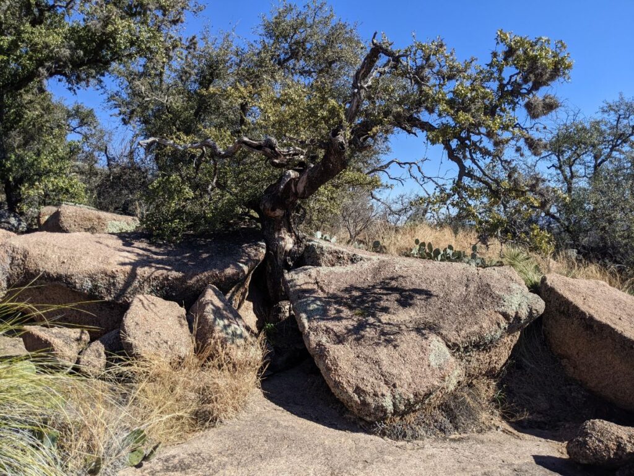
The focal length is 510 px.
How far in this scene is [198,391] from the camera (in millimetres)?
5254

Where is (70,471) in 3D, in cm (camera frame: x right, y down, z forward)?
(-180, 171, 375)

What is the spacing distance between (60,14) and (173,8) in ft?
9.39

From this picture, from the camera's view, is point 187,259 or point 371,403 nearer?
point 371,403

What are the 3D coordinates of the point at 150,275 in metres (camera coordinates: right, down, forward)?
(-2.37, 0.53, 7.30)

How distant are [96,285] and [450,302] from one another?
4.80 metres

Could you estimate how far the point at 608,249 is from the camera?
11.7 m

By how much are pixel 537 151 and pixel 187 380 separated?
5276 millimetres

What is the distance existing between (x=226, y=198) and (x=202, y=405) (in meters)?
4.20

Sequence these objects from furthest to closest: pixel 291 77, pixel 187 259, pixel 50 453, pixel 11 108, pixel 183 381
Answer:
1. pixel 291 77
2. pixel 11 108
3. pixel 187 259
4. pixel 183 381
5. pixel 50 453

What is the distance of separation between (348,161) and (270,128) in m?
1.55

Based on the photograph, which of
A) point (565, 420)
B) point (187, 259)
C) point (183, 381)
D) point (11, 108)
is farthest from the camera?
point (11, 108)

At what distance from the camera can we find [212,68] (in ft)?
43.4

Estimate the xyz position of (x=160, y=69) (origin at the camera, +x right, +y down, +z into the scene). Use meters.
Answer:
(-4.05, -4.37, 13.30)

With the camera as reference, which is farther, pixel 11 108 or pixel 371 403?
pixel 11 108

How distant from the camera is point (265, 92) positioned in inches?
363

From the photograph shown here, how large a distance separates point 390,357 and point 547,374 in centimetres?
271

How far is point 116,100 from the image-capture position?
47.8ft

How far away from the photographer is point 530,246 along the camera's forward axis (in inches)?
276

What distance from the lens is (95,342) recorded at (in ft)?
20.6

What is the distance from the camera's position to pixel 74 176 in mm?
11844

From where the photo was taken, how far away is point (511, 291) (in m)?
6.73

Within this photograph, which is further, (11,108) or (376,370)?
(11,108)
